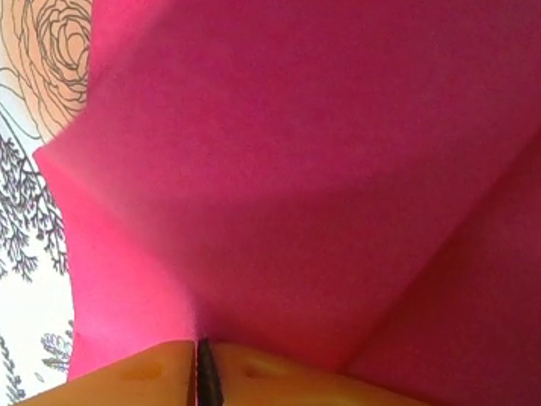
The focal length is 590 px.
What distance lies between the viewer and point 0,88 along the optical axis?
10.0cm

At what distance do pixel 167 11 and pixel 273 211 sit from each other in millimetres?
28

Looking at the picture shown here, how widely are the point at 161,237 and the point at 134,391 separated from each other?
0.071ft

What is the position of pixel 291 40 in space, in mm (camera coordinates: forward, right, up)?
(63, 2, 18)

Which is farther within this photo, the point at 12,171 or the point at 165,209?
the point at 12,171

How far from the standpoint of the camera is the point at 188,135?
7.5 cm

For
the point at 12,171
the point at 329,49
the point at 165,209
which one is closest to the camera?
the point at 329,49

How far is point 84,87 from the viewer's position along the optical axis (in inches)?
3.45

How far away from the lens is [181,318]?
0.09 m

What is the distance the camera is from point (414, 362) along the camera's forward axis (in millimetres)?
73

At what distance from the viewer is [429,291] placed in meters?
0.07

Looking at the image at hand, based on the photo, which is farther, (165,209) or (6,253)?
(6,253)

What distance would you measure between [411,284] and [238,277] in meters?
0.02

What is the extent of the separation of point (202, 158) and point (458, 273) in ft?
0.11

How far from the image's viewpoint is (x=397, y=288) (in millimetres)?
70

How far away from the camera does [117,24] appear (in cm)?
7.7

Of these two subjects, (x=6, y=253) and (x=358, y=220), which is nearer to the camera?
(x=358, y=220)

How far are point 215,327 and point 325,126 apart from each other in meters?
0.04

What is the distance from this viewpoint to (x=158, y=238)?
0.281ft

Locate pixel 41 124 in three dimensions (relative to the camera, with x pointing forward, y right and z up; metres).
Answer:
(0.098, -0.039, 0.013)

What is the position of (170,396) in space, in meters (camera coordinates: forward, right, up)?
(0.072, -0.012, -0.023)

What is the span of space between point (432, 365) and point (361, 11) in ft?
0.13

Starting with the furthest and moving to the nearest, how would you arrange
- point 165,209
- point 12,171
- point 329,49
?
point 12,171, point 165,209, point 329,49
